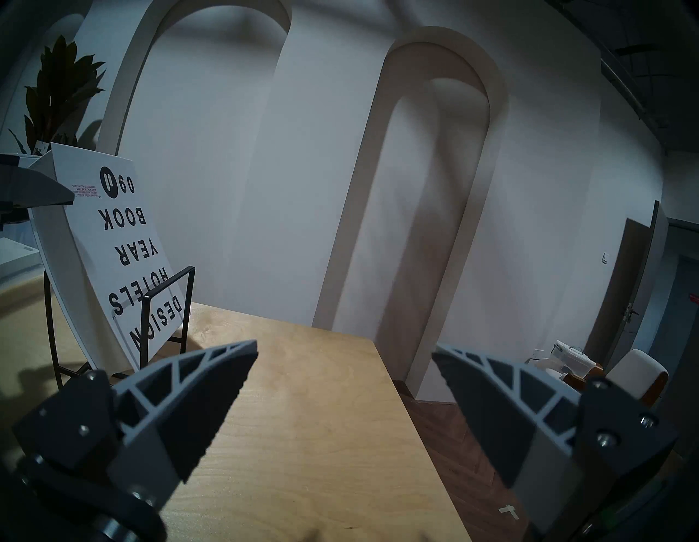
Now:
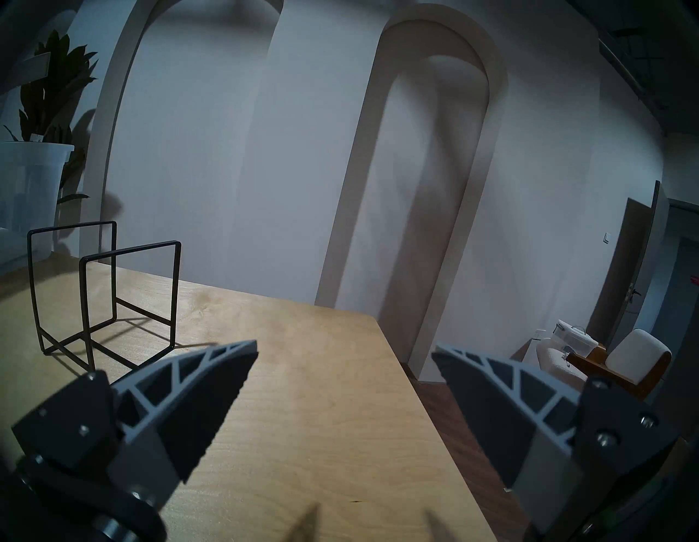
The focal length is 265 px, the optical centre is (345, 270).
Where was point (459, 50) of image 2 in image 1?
[461, 73]
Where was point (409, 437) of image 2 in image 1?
[403, 466]
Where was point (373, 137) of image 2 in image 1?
[375, 158]
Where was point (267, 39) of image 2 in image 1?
[274, 57]
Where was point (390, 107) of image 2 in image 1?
[392, 128]
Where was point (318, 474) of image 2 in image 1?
[315, 501]
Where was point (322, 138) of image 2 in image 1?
[325, 158]
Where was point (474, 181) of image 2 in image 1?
[473, 202]
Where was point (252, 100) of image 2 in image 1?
[258, 118]
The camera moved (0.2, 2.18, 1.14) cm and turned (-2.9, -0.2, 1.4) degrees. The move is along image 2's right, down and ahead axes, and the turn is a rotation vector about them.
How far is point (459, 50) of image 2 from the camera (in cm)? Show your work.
Same point in image 1: (461, 73)
Lens distortion: too large to triangulate
Depth by eye ≈ 138.8 cm
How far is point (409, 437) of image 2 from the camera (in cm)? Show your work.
Same point in image 1: (403, 466)
Lens distortion: too large to triangulate
Depth by eye ≈ 27.9 cm
